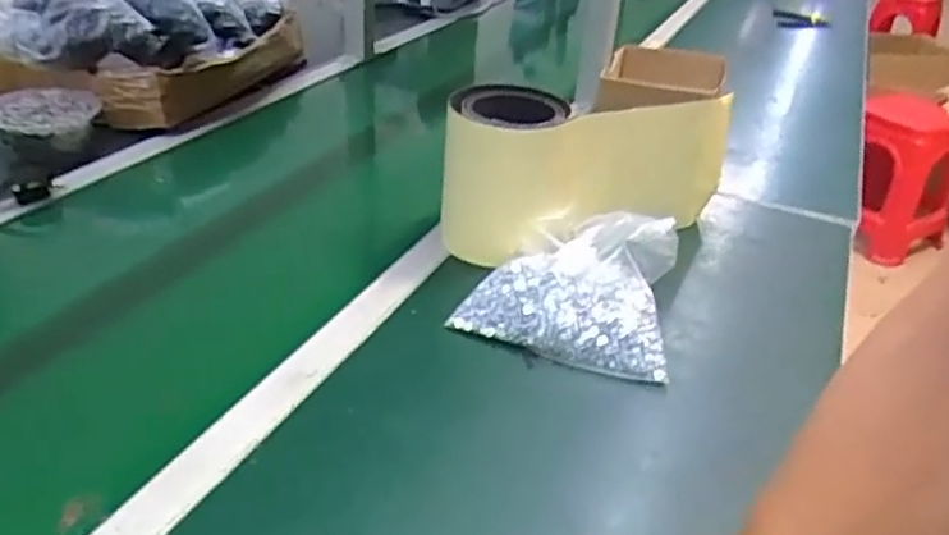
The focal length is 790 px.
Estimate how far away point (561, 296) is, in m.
0.718
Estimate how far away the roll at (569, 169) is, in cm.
87.7
